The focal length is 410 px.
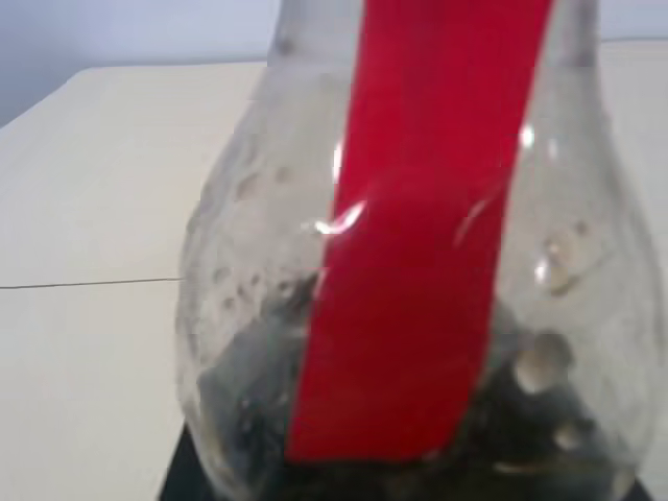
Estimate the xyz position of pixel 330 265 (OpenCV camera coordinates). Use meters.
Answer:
(-0.001, 0.003, 0.100)

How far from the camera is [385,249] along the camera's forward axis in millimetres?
109

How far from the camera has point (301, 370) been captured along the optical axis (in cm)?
7.1

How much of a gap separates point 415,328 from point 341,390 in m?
0.023

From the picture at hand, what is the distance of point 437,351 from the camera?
7.8 cm

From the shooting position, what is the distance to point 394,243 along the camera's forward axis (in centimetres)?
11.2

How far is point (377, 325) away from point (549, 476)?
42mm

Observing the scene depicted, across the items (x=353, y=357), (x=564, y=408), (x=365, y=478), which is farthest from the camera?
(x=564, y=408)

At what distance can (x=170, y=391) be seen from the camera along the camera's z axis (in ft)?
0.524

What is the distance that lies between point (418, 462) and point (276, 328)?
64 millimetres

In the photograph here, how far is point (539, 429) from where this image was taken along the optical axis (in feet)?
0.288

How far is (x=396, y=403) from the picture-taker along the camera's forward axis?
6.5 centimetres

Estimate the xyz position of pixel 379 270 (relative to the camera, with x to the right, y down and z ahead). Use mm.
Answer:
(11, 4, 100)

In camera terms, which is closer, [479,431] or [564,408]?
[479,431]

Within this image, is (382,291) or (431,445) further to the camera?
(382,291)

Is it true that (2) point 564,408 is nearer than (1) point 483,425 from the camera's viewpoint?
No

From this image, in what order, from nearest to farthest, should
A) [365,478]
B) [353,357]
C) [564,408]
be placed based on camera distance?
[365,478], [353,357], [564,408]

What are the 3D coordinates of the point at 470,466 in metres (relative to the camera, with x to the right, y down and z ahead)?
(0.020, 0.032, 0.061)

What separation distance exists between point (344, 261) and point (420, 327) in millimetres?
27

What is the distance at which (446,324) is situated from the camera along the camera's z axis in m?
0.089

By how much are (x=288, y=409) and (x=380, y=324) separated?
0.088ft

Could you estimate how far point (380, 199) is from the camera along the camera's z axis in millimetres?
118

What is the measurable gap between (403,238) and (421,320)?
36mm
